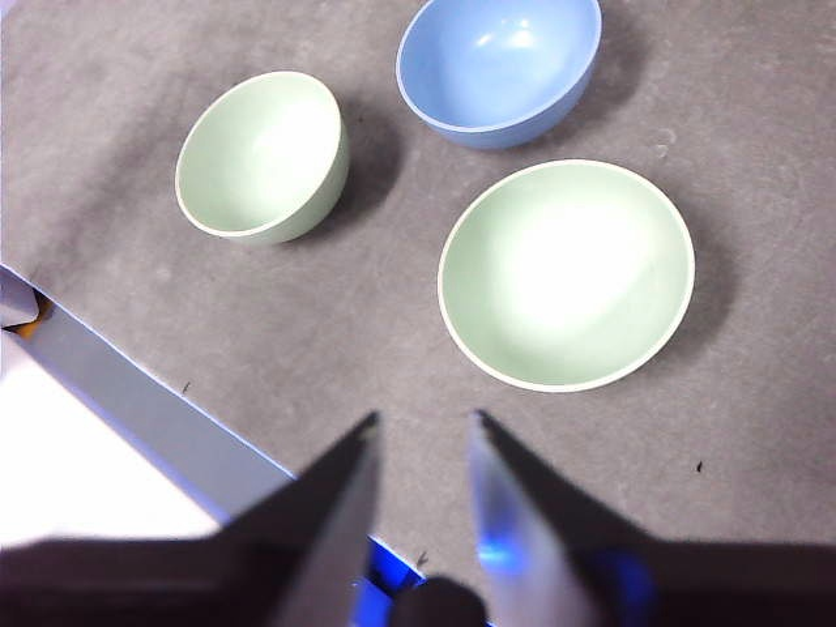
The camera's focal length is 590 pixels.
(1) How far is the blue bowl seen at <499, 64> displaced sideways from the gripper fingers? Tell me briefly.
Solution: Measured left/right from the fingertips, the blue bowl seen at <499, 64> sits 5.4 cm right.
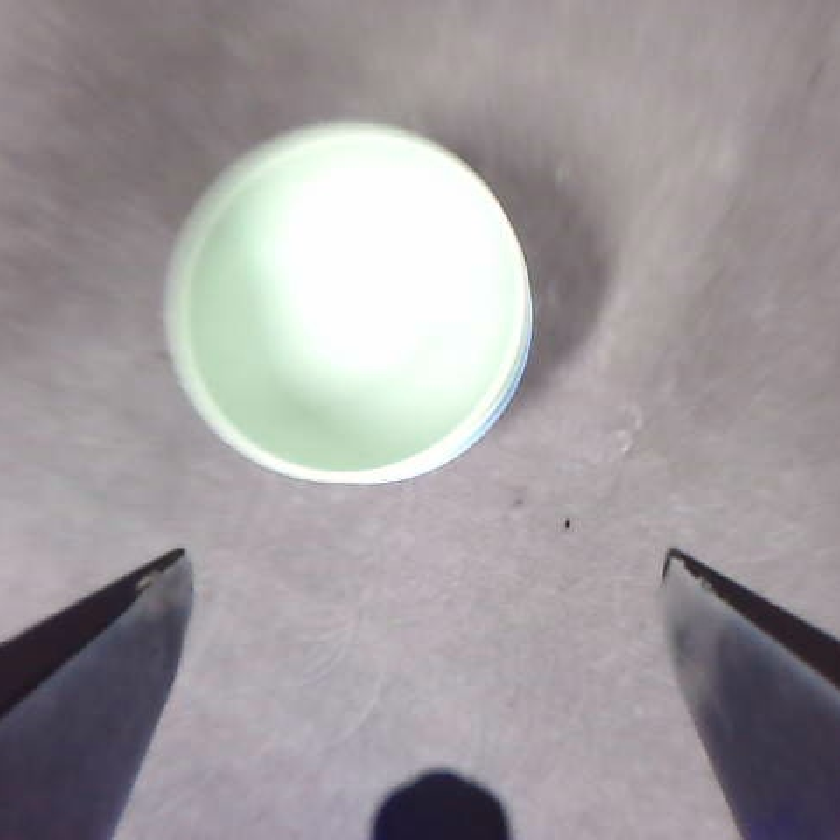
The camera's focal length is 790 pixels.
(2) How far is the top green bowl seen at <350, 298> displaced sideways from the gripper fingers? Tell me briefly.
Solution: Measured left/right from the fingertips, the top green bowl seen at <350, 298> sits 3.4 cm left.
